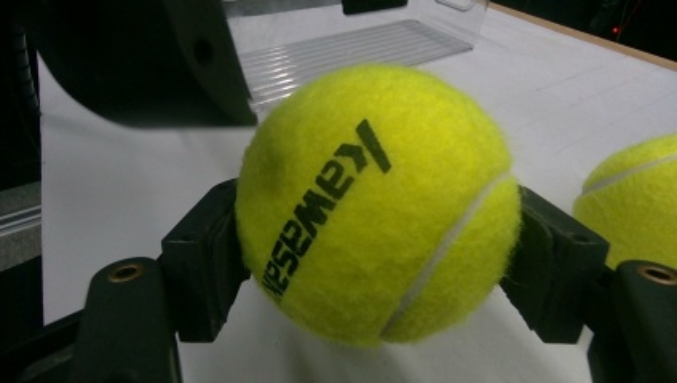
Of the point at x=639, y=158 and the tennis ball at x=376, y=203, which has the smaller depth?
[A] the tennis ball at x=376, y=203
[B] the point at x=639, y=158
A

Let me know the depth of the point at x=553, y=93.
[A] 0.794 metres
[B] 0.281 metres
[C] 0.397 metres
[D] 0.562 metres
B

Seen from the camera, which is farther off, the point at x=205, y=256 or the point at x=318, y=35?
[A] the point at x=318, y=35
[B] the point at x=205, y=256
A

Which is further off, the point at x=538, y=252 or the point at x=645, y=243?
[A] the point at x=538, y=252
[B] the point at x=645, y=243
B

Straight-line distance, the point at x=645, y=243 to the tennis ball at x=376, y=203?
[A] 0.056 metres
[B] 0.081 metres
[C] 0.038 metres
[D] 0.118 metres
D

